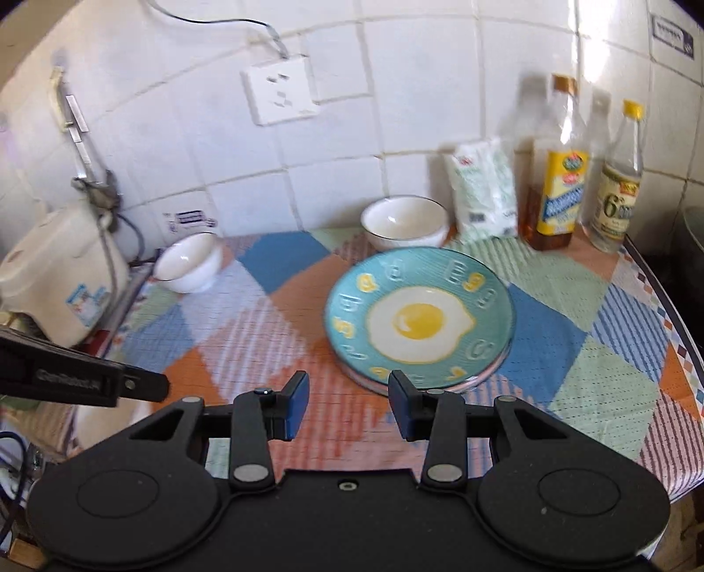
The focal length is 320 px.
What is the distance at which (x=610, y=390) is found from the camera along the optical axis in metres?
0.27

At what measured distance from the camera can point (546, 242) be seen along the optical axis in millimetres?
423

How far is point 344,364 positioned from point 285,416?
0.692 feet

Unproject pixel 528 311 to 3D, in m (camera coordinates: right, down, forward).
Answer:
(0.224, 0.009, 0.364)

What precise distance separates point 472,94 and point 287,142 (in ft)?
0.91

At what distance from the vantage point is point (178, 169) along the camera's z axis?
19.13 inches

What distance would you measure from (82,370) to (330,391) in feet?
0.87

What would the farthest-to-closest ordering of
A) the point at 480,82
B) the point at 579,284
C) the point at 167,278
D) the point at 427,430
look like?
the point at 167,278, the point at 579,284, the point at 480,82, the point at 427,430

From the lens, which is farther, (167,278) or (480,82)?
(167,278)

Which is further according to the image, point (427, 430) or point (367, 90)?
point (367, 90)

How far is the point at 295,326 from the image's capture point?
0.42 metres

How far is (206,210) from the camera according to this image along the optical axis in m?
0.55

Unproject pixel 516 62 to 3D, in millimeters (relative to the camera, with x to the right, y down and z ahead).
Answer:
(228, -325, 307)

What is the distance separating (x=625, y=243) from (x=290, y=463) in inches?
24.45

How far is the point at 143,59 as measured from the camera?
0.33m

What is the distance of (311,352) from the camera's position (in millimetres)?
382

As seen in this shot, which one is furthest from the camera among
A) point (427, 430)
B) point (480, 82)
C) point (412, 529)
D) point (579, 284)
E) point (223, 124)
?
point (223, 124)

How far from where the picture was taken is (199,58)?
34.1 centimetres

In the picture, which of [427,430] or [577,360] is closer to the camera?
[427,430]

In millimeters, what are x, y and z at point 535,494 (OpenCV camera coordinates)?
(35, 35, 45)

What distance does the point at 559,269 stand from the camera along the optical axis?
404 mm

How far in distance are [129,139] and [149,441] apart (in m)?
0.61

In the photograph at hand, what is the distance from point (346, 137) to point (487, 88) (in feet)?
0.71
